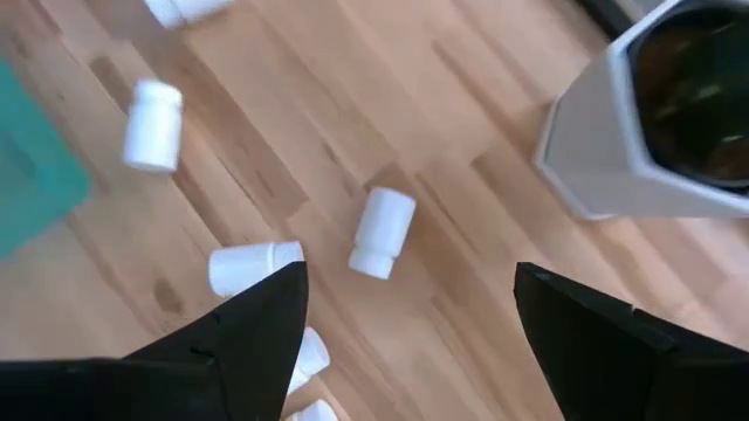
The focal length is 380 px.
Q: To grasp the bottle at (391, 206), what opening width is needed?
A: Around 38 mm
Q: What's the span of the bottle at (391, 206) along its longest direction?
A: Around 71 mm
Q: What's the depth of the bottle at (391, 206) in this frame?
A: Around 308 mm
